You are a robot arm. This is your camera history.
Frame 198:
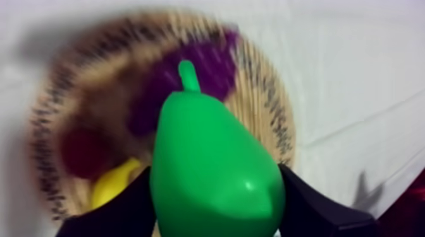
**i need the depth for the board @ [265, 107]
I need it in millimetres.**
Roughly 302 millimeters from the viewpoint.

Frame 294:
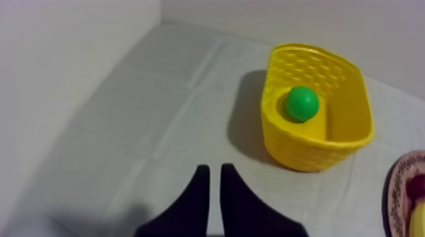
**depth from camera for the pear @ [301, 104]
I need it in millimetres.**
That's 438 millimeters.

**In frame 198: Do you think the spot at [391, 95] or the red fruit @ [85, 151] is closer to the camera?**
That would be the red fruit @ [85, 151].

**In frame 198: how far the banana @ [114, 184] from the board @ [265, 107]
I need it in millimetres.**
Looks like 201 millimeters.

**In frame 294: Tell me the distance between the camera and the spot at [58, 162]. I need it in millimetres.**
That's 393 millimeters.

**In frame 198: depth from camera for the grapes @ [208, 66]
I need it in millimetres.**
I'd estimate 274 millimeters.

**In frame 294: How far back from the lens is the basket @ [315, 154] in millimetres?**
About 334 millimeters.

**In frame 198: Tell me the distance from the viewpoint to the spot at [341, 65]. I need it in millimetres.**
The camera is 351 millimeters from the spot at [341, 65].

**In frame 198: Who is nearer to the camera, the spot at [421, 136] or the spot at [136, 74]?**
Pretty sure it's the spot at [136, 74].

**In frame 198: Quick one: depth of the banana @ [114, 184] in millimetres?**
240 millimeters, roughly.

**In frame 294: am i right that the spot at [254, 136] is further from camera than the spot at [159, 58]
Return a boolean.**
false

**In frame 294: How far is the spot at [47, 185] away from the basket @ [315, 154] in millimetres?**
~458 millimeters

